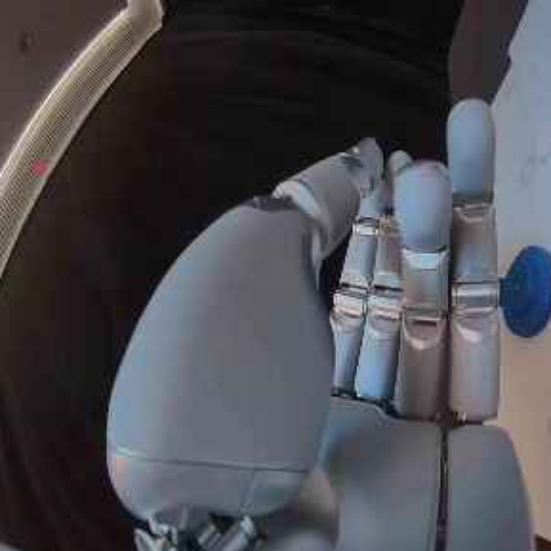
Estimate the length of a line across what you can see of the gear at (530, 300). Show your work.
Real size ~ 5.7 cm
Edges: (530, 246), (530, 336)
Apparent size = 336 - 246 = 90 px
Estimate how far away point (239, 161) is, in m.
0.841
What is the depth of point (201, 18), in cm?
131.2
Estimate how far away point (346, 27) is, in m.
1.031
